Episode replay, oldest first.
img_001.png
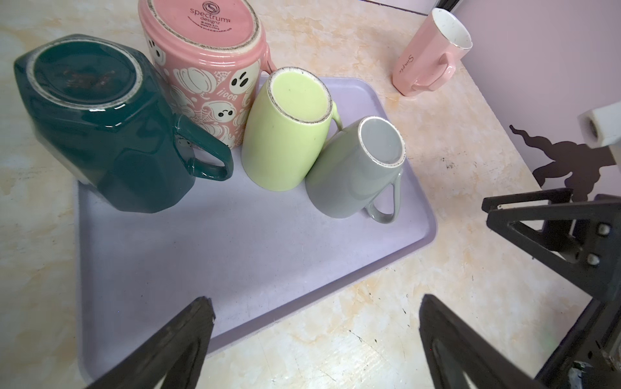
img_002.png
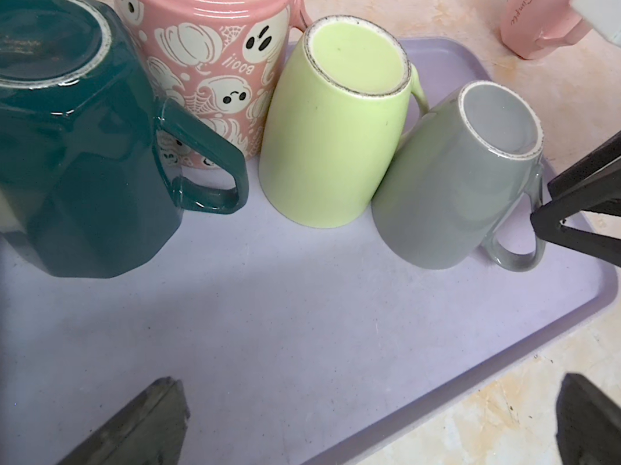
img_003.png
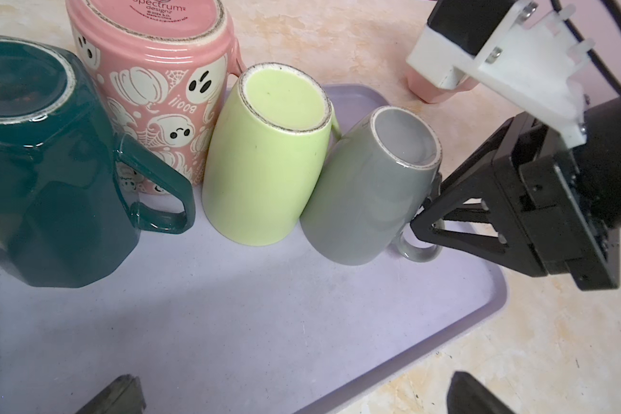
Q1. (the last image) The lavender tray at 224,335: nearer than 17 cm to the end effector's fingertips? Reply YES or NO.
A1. YES

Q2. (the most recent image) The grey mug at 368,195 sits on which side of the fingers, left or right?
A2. right

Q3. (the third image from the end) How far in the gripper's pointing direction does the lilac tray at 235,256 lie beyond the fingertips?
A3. about 9.8 cm

